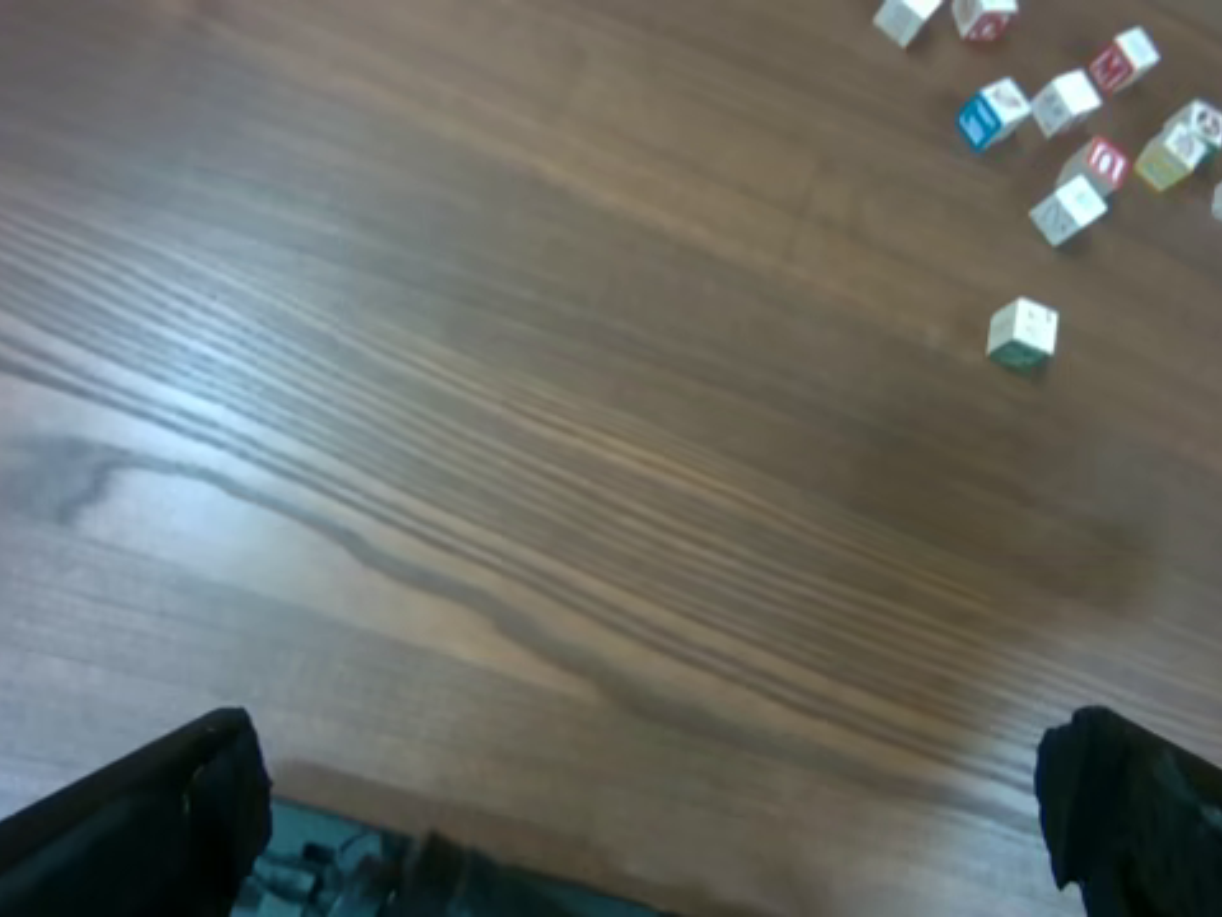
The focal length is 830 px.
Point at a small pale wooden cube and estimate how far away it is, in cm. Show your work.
Position in the image: (1024, 327)
Opposite edges: (1023, 299), (1023, 368)
Apparent size = 368 - 299 = 69 px
Physical size ≈ 4.3 cm
Distance from the camera = focal length * physical size / apparent size = 830 * 4.3 / 69 = 51.7 cm
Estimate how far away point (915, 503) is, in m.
0.494
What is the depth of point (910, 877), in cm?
43.5
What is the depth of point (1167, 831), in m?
0.075
